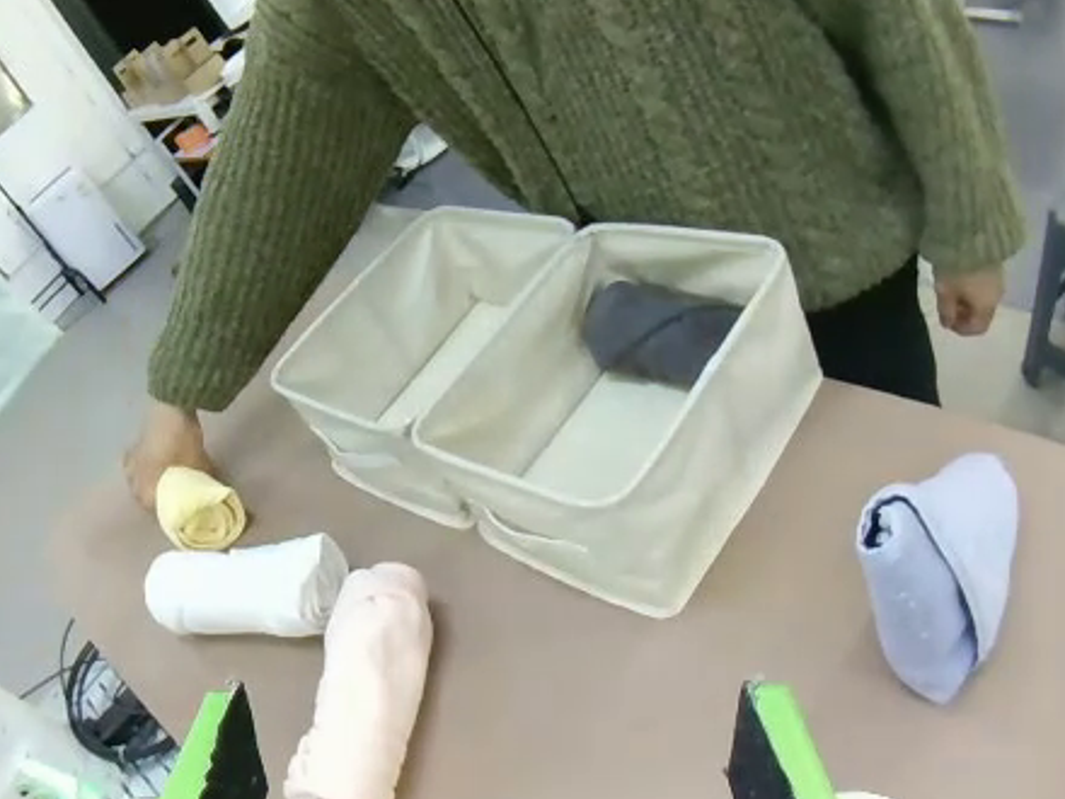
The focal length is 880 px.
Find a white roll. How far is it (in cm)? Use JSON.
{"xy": [277, 591], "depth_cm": 76.3}
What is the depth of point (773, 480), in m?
0.692
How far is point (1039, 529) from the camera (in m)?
0.558
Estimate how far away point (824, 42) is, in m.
0.574
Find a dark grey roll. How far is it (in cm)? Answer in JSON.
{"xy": [645, 332], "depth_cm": 75.9}
